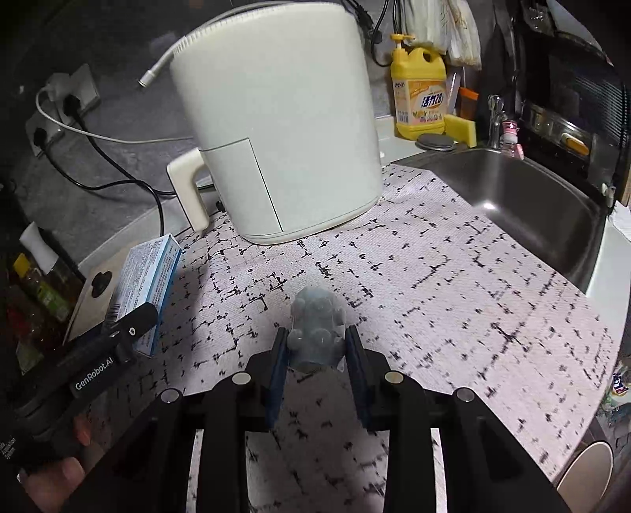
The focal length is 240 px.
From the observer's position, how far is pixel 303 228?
26.7cm

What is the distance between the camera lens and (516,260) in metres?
0.20

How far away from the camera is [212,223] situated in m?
0.37

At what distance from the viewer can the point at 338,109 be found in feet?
0.62

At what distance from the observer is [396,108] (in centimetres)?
42.3

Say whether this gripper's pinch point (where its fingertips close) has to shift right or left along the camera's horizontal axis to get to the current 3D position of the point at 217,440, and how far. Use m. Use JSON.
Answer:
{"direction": "left", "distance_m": 0.026}

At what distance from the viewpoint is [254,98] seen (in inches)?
6.34

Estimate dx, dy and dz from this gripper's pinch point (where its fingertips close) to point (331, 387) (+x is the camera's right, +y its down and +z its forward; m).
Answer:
(0.012, 0.052, 0.040)

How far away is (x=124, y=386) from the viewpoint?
19.3cm

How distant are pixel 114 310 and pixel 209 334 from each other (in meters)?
0.10

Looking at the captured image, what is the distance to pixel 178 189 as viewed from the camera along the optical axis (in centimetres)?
26.8

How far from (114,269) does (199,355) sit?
27.1 centimetres

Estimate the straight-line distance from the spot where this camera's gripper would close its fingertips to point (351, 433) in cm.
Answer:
8.3

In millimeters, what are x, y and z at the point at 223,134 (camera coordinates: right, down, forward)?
(-83, -124, 184)

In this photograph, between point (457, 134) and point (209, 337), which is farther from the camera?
point (457, 134)

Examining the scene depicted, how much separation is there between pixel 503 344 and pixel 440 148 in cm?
40.3

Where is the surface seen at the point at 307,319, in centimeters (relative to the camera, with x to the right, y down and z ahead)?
(-0.4, 2.4, 11.6)

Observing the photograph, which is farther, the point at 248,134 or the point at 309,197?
the point at 309,197

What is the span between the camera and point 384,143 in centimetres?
46.4

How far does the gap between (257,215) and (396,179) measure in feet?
0.66

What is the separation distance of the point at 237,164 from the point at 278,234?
92 millimetres

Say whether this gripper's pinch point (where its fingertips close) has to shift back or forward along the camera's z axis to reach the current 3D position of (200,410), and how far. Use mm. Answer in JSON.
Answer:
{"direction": "back", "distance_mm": 66}

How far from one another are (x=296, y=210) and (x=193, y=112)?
0.15 meters

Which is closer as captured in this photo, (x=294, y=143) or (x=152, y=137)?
(x=294, y=143)

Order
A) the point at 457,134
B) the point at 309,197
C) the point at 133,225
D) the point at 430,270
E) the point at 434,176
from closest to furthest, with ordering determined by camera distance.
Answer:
the point at 430,270, the point at 309,197, the point at 434,176, the point at 133,225, the point at 457,134

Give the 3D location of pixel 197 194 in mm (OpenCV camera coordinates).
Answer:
(-160, -103, 291)

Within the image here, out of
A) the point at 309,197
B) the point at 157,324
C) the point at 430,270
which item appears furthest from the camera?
the point at 309,197
